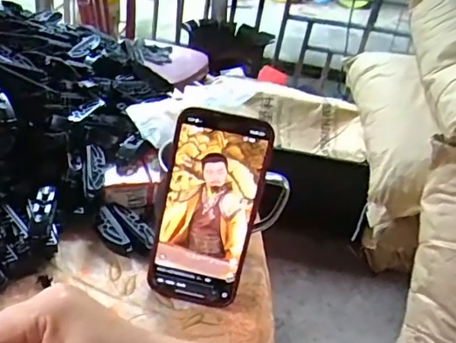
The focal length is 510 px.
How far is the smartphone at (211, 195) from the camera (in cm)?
41.2
